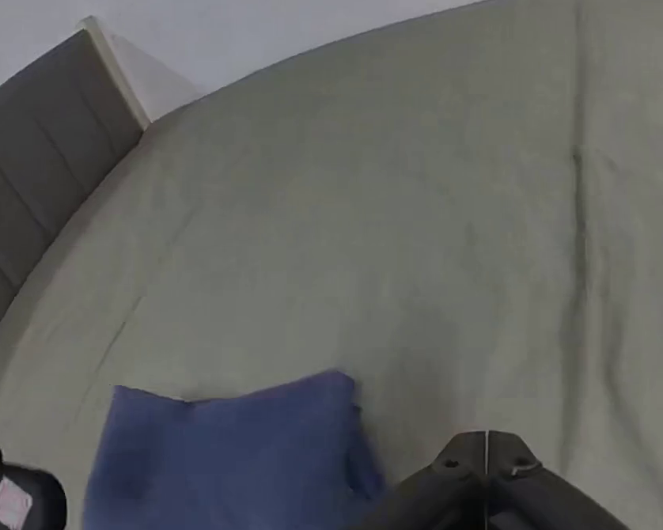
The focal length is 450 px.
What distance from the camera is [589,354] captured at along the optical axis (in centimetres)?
22.6

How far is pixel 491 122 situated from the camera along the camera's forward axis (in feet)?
1.463

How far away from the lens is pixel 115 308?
0.534 m

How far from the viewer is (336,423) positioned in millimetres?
265

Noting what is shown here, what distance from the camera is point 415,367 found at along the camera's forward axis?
0.281 meters

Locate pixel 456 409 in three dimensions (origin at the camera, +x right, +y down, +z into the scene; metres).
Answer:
(0.069, 0.086, 0.248)

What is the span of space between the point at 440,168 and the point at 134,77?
1.151 m

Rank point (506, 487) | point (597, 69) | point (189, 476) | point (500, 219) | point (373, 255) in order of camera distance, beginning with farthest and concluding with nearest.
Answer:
point (597, 69), point (373, 255), point (500, 219), point (189, 476), point (506, 487)

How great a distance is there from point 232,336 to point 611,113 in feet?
1.377

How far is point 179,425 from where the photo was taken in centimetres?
32.8

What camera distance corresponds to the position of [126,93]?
3.985 ft

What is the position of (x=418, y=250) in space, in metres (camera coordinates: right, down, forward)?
(0.069, -0.012, 0.357)

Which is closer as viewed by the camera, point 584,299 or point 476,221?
point 584,299

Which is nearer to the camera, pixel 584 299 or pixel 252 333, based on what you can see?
pixel 584 299

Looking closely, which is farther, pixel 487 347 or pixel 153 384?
pixel 153 384

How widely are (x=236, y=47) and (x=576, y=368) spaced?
1140mm

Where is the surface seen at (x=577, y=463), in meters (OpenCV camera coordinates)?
(0.118, 0.105, 0.190)

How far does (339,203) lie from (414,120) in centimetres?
15.7

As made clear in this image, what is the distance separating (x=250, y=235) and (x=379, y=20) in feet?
2.412

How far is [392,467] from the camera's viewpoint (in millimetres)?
242

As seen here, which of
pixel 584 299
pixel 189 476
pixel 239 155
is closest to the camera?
pixel 584 299

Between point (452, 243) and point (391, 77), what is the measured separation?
1.385ft

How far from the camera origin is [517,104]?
45.4 cm
